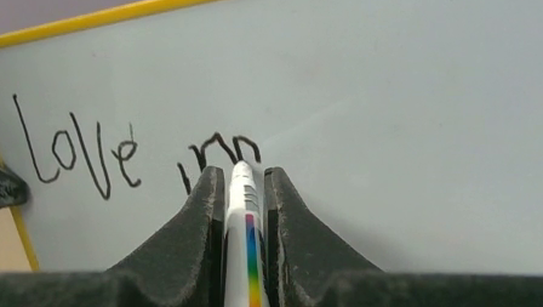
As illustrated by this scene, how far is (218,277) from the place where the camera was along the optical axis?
0.103m

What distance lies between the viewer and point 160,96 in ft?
0.734

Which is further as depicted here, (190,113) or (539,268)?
(190,113)

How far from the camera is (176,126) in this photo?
226 mm

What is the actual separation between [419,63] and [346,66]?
2.5cm

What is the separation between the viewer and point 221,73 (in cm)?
20.8

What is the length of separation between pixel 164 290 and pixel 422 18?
133 mm

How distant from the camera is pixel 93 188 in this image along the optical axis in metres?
0.259

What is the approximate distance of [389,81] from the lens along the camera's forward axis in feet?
0.592

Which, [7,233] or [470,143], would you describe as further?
[7,233]

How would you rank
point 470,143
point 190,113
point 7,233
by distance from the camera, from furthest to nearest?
1. point 7,233
2. point 190,113
3. point 470,143

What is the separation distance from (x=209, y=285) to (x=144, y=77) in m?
0.155

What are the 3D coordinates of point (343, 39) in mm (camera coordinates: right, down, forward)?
(25, -40, 182)

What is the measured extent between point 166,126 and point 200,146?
0.018 m

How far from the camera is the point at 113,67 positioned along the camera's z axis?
22.9cm

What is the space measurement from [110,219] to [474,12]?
190 millimetres

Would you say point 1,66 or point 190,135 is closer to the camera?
point 190,135

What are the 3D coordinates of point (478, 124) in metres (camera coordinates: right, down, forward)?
(0.067, -0.010, 0.173)

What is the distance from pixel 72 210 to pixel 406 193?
17.3 cm

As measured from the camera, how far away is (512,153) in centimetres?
17.1

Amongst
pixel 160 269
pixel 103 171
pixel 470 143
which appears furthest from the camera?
pixel 103 171

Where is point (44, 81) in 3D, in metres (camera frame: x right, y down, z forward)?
(-0.111, -0.035, 0.250)

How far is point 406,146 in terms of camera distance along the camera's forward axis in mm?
185
